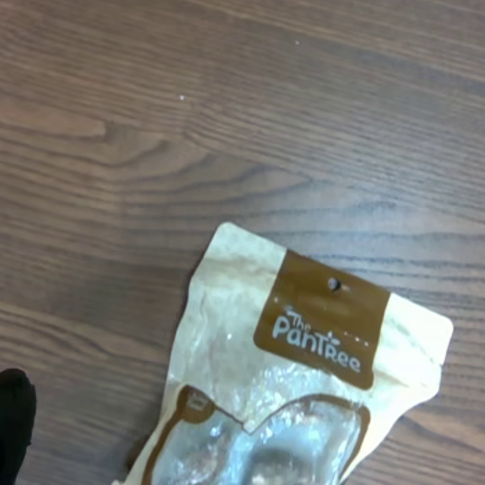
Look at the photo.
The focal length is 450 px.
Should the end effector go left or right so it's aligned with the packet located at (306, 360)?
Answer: Right
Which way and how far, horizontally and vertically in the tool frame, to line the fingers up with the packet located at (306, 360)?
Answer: Right 1.0 inches and down 4.3 inches
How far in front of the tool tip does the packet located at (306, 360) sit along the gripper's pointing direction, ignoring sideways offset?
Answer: 5.4 inches
